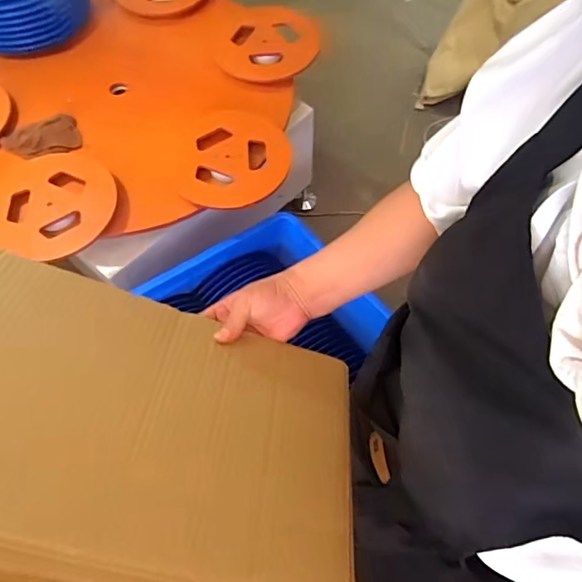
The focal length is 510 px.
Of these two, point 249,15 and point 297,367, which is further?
point 249,15

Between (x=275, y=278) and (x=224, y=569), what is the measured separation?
0.28 m

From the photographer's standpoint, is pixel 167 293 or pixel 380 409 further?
pixel 167 293

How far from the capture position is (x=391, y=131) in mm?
1893

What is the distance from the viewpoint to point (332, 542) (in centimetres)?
43.0

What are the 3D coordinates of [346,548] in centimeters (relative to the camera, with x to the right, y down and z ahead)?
(4.8, 21.9, 43.1)

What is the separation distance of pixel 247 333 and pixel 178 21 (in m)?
1.12

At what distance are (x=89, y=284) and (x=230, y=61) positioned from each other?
0.94 m

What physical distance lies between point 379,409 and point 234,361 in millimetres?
160

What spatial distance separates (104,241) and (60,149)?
24.2 cm

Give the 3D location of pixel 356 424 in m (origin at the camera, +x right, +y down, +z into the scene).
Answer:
(0.074, 0.153, 0.580)

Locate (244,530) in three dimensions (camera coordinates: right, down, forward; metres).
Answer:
(-0.038, 0.192, 0.408)

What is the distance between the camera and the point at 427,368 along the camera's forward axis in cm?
35.0

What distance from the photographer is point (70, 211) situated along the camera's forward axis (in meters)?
1.06

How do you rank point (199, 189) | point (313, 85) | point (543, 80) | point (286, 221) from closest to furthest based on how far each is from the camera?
point (543, 80) < point (199, 189) < point (286, 221) < point (313, 85)

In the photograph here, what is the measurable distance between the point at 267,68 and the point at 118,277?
633 mm

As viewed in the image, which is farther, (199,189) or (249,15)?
(249,15)

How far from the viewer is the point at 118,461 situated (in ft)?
1.36

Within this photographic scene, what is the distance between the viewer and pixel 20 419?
409 mm

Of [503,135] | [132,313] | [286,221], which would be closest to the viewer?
[503,135]

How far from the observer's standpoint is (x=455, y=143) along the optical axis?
0.41 meters

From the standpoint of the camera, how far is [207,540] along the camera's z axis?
39.2cm

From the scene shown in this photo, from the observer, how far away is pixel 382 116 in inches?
73.92
